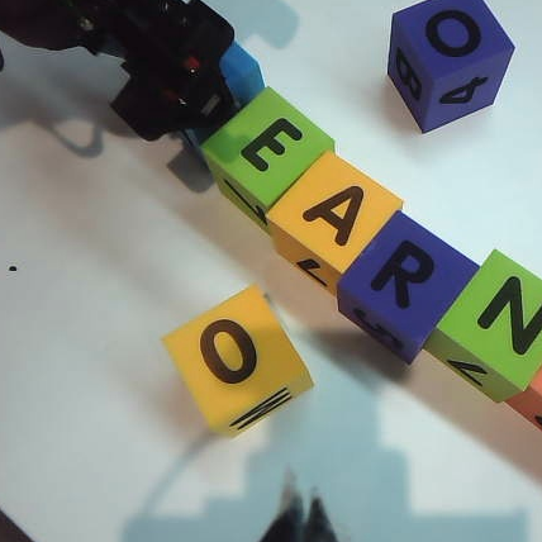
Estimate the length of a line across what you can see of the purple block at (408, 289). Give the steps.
Actual span ≈ 4.5 cm
Edge pixels: (360, 255), (442, 314)
Apparent span = √((442 - 360)² + (314 - 255)²) = 101 px
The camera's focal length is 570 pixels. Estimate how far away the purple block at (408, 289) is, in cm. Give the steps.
Depth = focal length × actual span / apparent span = 570 × 4.5 / 101 = 25.4 cm
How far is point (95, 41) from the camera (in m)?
0.233
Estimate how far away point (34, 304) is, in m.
0.315
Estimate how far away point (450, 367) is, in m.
0.300
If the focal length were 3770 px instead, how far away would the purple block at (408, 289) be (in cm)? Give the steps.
Depth = focal length × actual span / apparent span = 3770 × 4.5 / 101 = 168.0 cm
